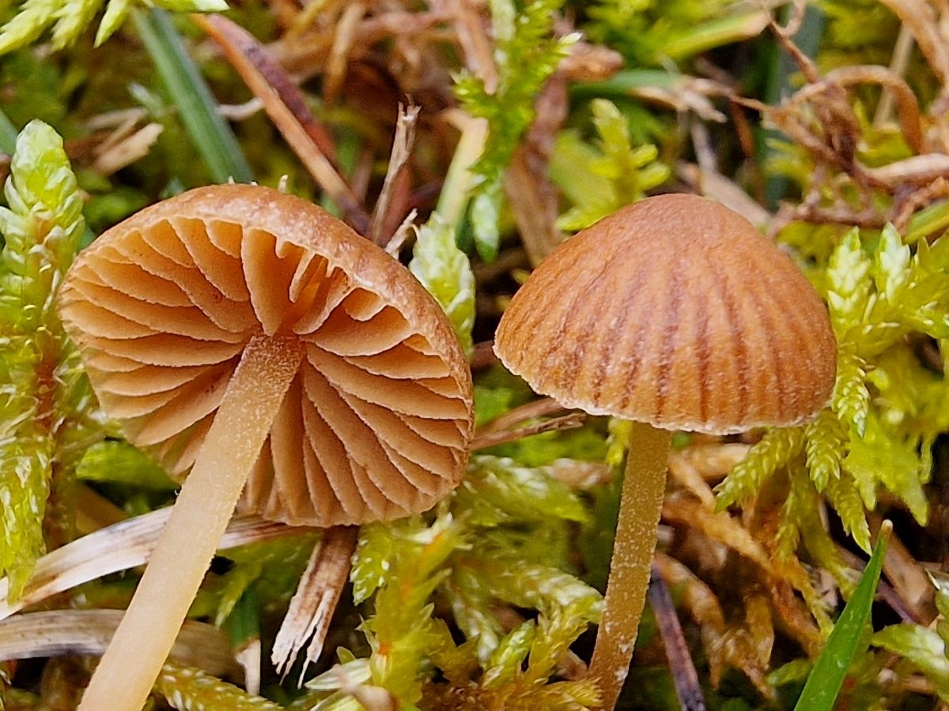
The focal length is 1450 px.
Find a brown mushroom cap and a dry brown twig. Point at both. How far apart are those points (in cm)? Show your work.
Brown mushroom cap: pixel (277, 287), depth ≈ 4.8 cm
Dry brown twig: pixel (285, 112), depth ≈ 6.0 cm
Difference in the image plane ≈ 0.8 cm
Depth difference = 6.0 − 4.8 = 1.2 cm
Total distance = √(difference in the image plane² + depth difference²) = √(0.8² + 1.2²) = 1.4 cm
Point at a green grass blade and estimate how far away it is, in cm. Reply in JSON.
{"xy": [190, 99], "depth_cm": 5.9}
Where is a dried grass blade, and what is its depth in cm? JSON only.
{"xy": [316, 598], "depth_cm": 5.1}
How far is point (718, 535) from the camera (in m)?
0.053
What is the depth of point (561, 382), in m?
0.044
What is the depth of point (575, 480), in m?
0.055
